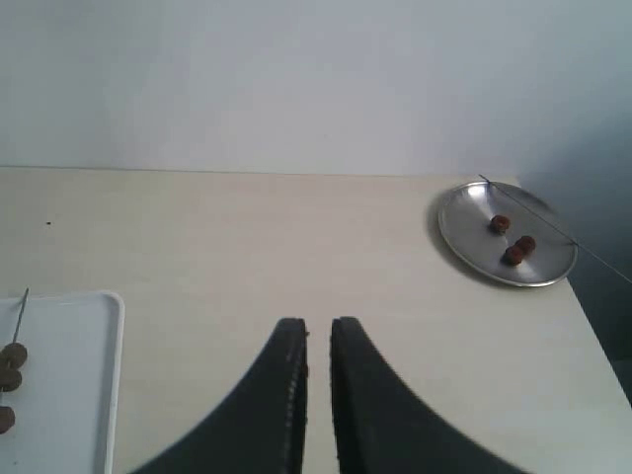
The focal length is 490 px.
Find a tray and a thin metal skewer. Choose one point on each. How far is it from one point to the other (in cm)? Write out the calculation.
Tray: pixel (71, 333), depth ≈ 56.0 cm
Thin metal skewer: pixel (574, 241), depth ≈ 75.5 cm
Difference across the image ≈ 68.3 cm
Depth difference = 75.5 − 56.0 = 19.5 cm
Straight-line distance = √(difference across the image² + depth difference²) = √(68.3² + 19.5²) = 71.0 cm
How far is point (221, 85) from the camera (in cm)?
64.6
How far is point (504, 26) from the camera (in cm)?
61.2
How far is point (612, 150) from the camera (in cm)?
79.9
